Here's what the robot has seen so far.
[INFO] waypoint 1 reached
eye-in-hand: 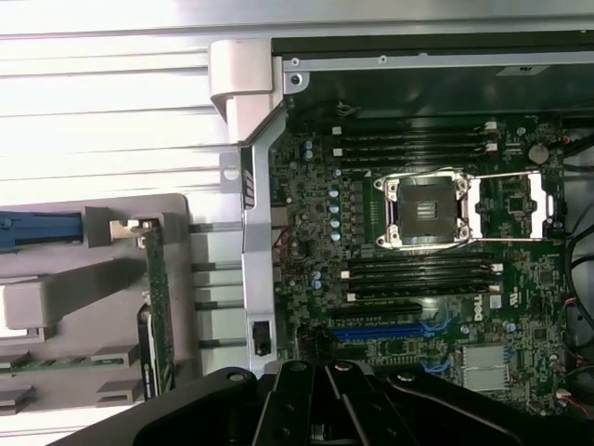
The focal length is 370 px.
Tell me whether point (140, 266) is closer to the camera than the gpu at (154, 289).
No

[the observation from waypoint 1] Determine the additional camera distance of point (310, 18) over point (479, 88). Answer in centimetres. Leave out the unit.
9.3

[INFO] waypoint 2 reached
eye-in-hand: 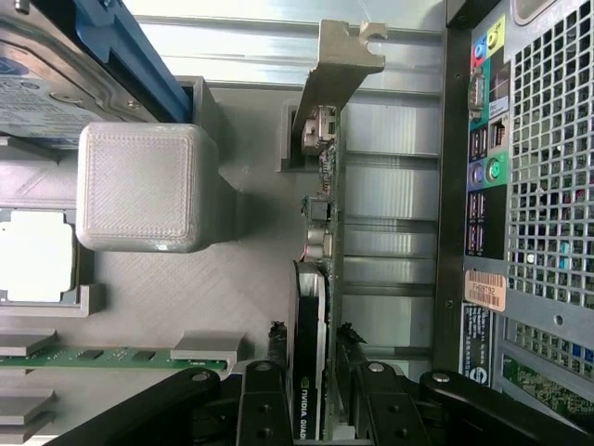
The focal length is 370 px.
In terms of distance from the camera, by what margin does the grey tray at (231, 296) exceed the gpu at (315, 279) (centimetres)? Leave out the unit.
7.1

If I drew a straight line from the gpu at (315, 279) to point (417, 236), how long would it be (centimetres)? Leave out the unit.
10.7

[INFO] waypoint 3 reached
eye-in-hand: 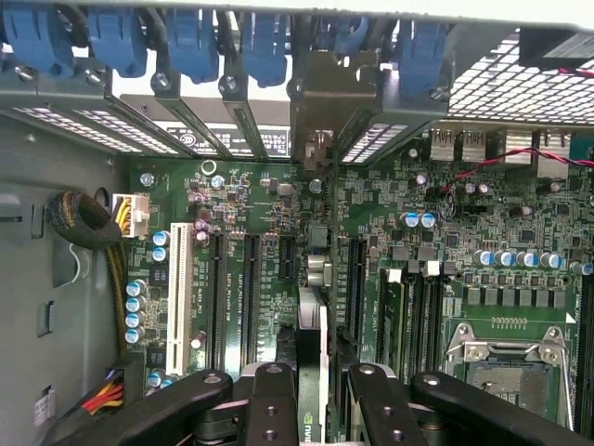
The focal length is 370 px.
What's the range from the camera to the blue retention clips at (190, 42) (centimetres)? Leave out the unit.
9.3

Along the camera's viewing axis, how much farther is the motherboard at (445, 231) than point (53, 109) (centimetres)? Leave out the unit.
9.9

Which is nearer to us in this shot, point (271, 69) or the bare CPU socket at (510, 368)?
point (271, 69)

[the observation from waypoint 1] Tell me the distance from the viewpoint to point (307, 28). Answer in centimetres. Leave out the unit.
36.4

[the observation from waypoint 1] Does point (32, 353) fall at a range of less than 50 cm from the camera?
Yes

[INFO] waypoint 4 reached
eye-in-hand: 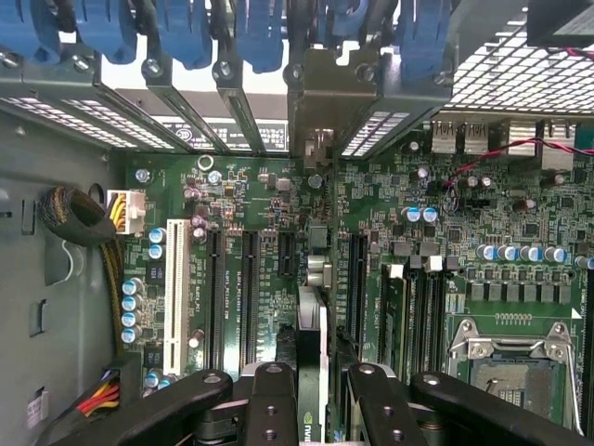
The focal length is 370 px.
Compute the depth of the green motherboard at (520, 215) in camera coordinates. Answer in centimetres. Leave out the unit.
21.5

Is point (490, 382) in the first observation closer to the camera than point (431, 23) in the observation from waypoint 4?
No

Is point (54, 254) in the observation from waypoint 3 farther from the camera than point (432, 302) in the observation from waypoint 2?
No

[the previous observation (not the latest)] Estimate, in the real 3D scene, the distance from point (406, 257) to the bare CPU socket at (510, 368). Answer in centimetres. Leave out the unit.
9.3

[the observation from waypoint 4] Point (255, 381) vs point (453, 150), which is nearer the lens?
point (255, 381)

